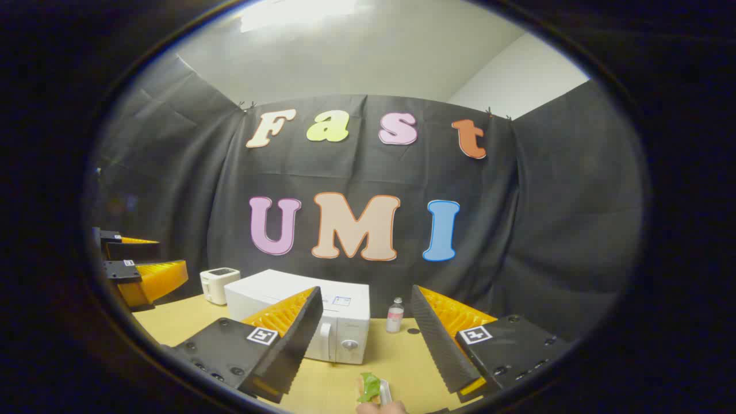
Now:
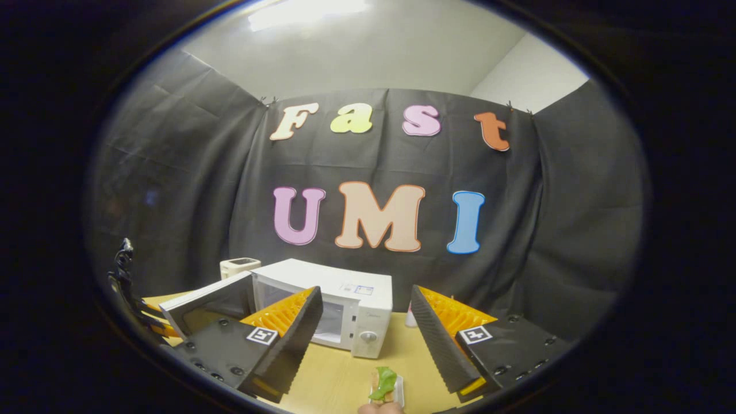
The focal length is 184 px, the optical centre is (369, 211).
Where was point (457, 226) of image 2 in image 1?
[433, 234]
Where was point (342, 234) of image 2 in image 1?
[318, 244]
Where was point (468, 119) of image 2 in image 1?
[446, 126]
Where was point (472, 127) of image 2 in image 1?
[449, 135]
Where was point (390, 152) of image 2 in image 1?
[366, 161]
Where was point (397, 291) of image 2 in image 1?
[374, 301]
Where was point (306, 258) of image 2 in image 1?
[283, 268]
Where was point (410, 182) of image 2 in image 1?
[385, 192]
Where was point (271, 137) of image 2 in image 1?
[247, 144]
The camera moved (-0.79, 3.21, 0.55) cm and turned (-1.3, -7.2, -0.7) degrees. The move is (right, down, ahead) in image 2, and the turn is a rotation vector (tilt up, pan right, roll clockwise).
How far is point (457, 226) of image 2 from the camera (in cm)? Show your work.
In image 1: (433, 234)
Lens distortion: too large to triangulate
Depth by eye ≈ 74.9 cm
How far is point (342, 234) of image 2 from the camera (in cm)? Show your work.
In image 1: (318, 244)
Lens distortion: small
Corrected for the turn = (318, 244) rotated by (1.3, 7.2, 0.7) degrees = (342, 238)
Disparity in y = 238 - 234 = 4 px, too small to triangulate
Depth by eye ≈ 80.6 cm
